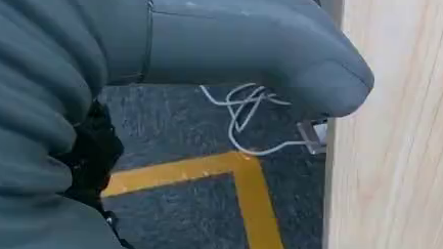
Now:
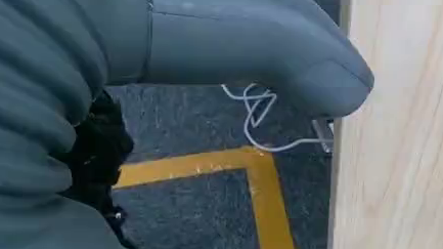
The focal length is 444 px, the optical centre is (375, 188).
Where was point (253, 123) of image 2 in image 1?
[237, 128]
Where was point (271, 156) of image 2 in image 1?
[257, 160]
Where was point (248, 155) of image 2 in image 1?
[233, 159]
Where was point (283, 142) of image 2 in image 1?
[269, 146]
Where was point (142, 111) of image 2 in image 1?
[124, 119]
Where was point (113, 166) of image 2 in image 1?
[103, 171]
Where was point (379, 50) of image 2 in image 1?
[371, 38]
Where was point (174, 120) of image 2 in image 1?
[157, 127]
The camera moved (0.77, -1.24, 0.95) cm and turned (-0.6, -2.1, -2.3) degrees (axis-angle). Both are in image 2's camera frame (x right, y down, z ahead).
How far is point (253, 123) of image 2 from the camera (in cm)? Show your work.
Match in image 1: (237, 128)
Lens distortion: small
With the camera's turn undone = (237, 128) rotated by (0.6, 2.1, 2.3) degrees = (257, 119)
Parallax in x = 257 - 253 = 4 px, too small to triangulate
Depth by eye ≈ 107.6 cm
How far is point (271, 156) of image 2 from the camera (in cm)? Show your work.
Match in image 1: (257, 160)
Lens distortion: small
With the camera's turn undone = (257, 160) rotated by (0.6, 2.1, 2.3) degrees = (275, 151)
Parallax in y = 151 - 156 = -5 px, too small to triangulate
Depth by eye ≈ 102.3 cm
